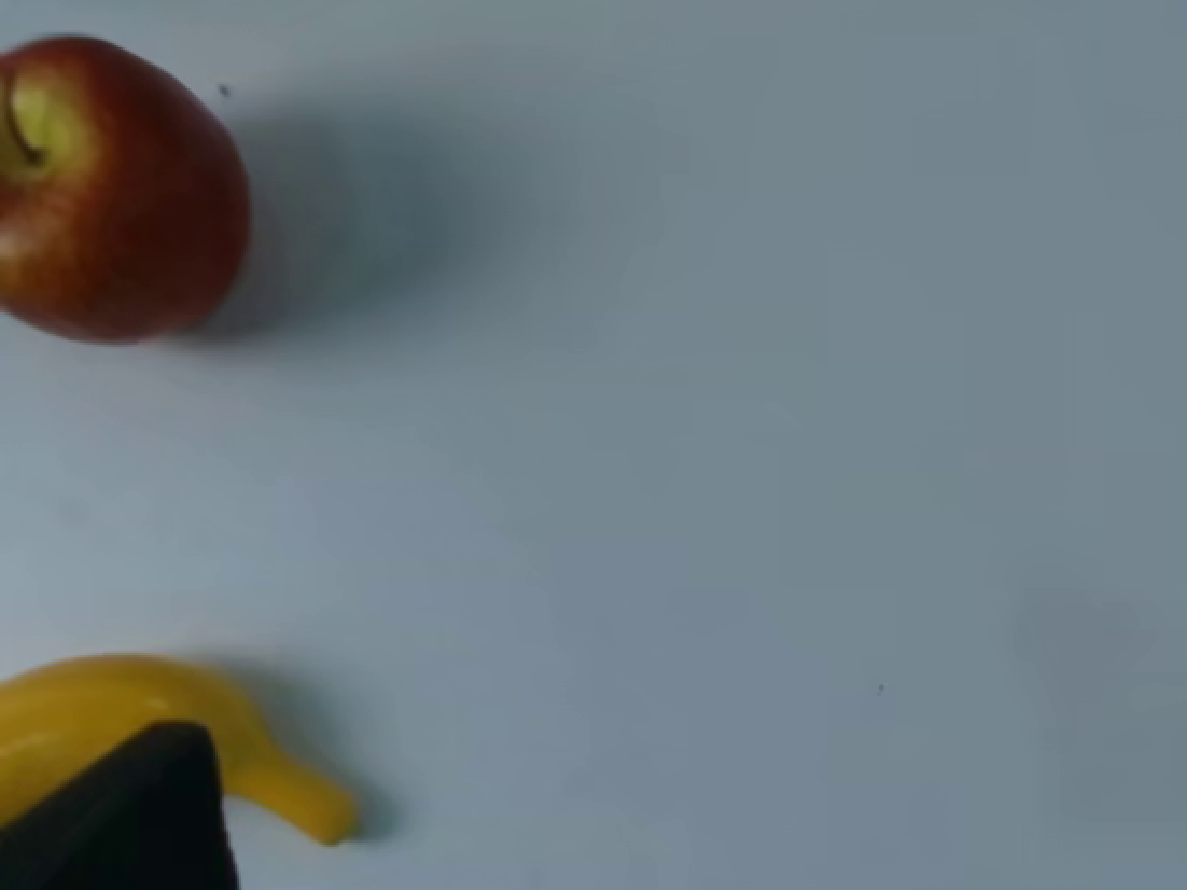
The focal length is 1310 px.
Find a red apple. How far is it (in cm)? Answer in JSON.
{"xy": [121, 177], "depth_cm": 33.3}
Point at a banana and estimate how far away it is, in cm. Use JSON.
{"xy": [70, 712], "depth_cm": 34.9}
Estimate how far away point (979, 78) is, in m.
0.395
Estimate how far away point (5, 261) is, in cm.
33.6
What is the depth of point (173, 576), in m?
0.386
